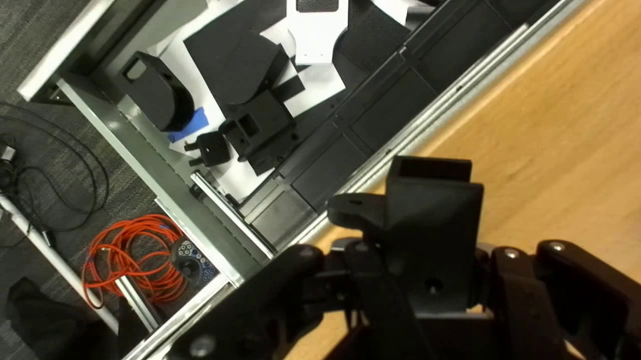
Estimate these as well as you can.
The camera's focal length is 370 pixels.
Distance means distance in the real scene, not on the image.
What's the length of the vector from the spot at pixel (618,105) to the spot at pixel (18,47)?
Answer: 161.4cm.
What's the length of the vector from the spot at pixel (41,240) to the spot at pixel (312,138)?
Answer: 131.7cm.
What's the length of the vector from the spot at pixel (346,309) to the spot at pixel (271,244)?
Answer: 32.5cm.
I'd like the distance from the camera to the spot at pixel (312,138).
Answer: 40.0cm.
